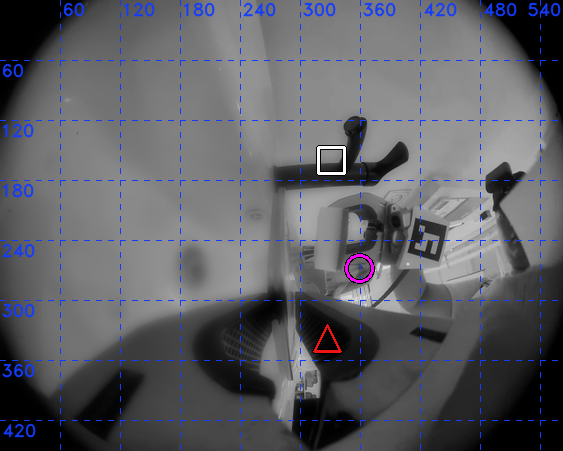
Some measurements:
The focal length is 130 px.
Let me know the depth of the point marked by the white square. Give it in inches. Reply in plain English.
That's 11.0 inches.

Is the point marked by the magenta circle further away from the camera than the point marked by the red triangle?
Yes

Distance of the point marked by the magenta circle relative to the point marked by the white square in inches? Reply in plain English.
approx 35.2 inches

